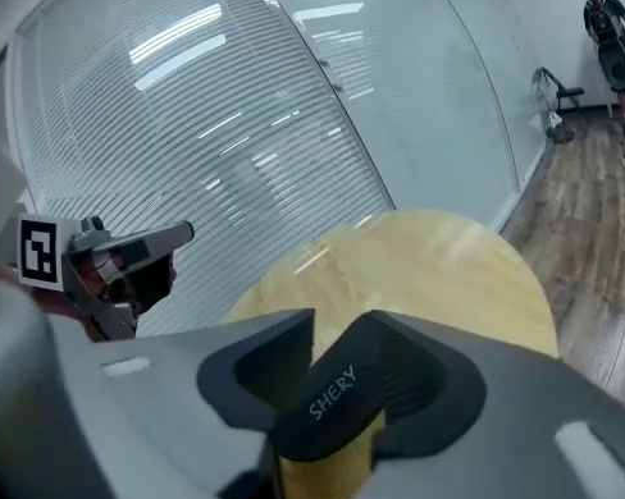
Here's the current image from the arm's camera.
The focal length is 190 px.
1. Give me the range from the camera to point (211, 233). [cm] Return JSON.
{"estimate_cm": 53.9}
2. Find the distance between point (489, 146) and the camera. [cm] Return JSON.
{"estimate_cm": 69.7}
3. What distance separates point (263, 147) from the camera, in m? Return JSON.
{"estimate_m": 0.501}
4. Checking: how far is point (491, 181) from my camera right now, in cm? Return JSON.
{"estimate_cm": 76.3}
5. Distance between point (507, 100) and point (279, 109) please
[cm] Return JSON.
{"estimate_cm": 149.4}
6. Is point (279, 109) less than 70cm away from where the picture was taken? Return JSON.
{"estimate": true}
